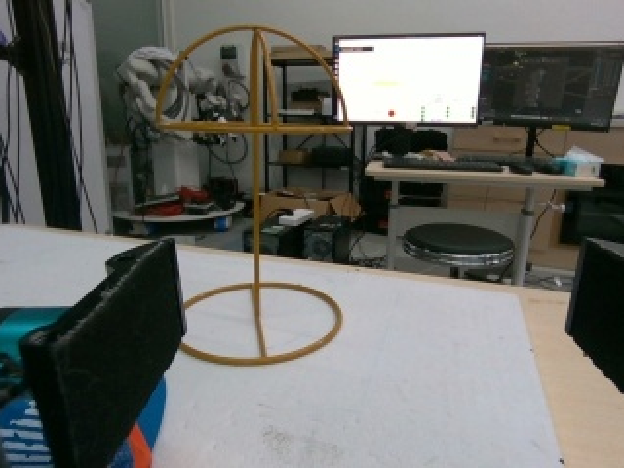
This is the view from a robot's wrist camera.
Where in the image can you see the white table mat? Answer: (424, 389)
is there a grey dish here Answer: no
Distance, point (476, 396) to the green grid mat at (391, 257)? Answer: not found
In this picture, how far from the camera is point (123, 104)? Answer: 3.04m
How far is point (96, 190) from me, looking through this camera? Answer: 2.50m
